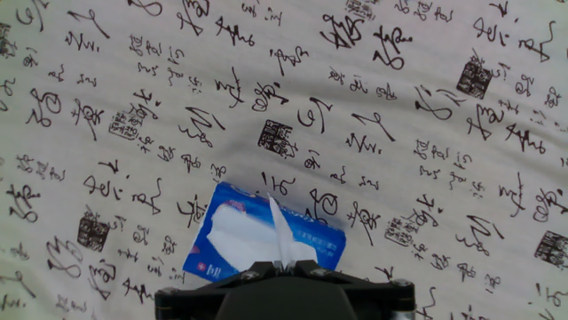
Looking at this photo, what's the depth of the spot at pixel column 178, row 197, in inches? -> I'd say 16.9 in.
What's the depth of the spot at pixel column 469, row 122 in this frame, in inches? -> Around 16.0 in.
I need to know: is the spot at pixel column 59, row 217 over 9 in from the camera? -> Yes.
